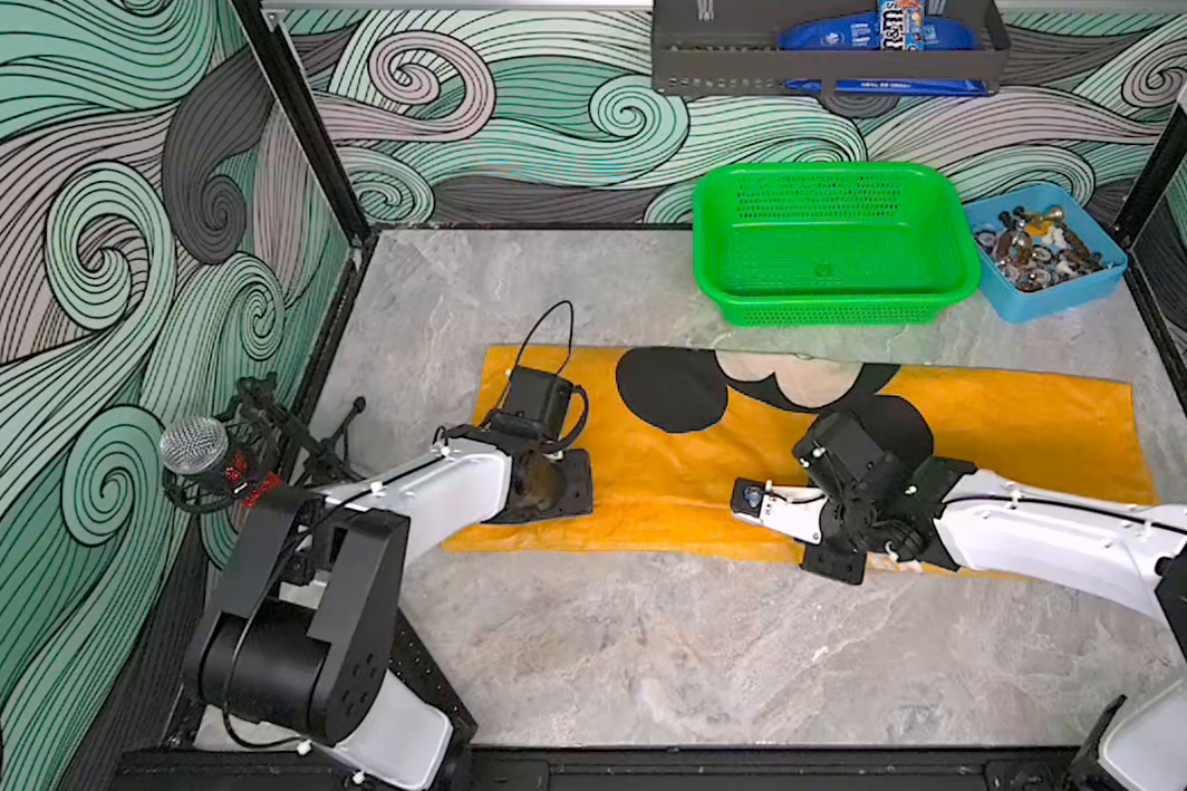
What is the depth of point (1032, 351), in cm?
109.5
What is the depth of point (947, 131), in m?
1.158
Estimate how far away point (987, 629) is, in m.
0.856
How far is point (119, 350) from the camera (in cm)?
77.8
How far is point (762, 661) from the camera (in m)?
0.836
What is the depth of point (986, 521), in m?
0.583
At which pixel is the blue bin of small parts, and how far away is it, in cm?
(1041, 251), 119.9 cm
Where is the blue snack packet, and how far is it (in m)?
(901, 19), 0.915 m
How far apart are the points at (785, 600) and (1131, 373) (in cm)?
56.4
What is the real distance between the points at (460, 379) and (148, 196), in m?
0.402
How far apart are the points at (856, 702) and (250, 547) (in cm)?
59.3
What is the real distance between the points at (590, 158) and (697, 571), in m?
0.602
